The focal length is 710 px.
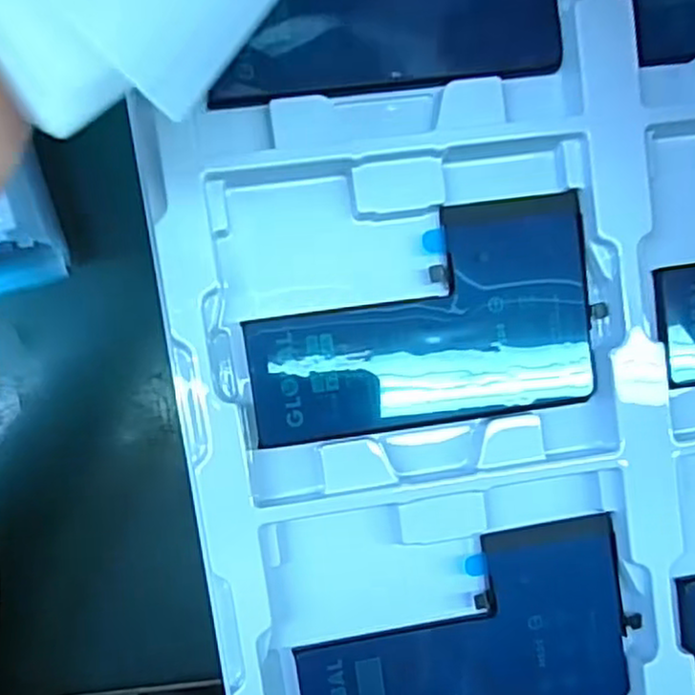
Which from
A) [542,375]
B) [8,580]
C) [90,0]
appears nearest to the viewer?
[90,0]

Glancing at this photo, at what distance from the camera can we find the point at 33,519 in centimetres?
31.5

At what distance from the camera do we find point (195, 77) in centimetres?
15.2

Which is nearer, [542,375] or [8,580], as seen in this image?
[542,375]

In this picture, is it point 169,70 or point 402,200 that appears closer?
point 169,70

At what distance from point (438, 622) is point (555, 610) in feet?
0.130

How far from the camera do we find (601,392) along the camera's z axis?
0.229 metres

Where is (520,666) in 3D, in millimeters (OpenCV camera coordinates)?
(57, 104, 216)

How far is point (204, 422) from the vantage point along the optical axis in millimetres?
208

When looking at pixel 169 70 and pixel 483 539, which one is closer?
pixel 169 70

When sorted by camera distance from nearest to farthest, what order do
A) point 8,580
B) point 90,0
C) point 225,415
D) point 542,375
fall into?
point 90,0, point 225,415, point 542,375, point 8,580

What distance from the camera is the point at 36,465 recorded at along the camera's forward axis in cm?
31.9

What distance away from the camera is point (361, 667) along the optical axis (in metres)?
0.210

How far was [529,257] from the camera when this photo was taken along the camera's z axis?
233mm

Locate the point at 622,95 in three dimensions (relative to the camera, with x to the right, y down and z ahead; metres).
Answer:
(0.083, -0.073, 0.234)

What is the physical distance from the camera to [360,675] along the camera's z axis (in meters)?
0.210

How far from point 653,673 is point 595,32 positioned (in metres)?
0.200

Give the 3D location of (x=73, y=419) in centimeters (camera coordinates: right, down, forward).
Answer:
(-12.8, 3.5, 32.5)

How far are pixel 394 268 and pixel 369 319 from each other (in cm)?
1.9

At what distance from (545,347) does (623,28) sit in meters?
0.096

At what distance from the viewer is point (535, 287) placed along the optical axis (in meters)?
0.231

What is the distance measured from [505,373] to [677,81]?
0.356ft

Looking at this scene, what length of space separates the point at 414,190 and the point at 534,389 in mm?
72
